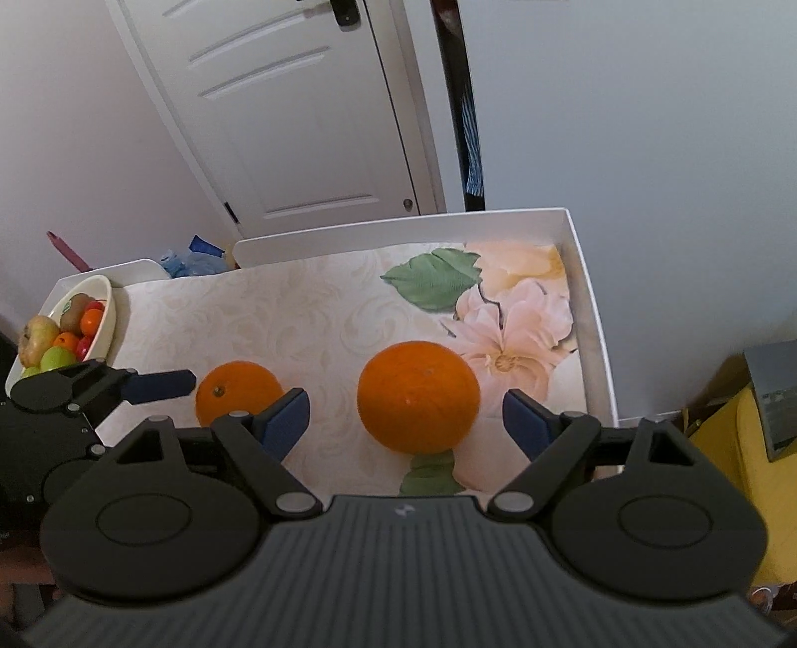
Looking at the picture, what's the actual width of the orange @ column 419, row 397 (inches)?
Probably around 2.4 in.
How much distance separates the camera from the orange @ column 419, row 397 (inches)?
Maybe 6.5 in.
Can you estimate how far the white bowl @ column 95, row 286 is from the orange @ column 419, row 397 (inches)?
Somewhere around 17.0 in.
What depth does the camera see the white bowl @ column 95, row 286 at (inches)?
It's roughly 13.4 in from the lens.
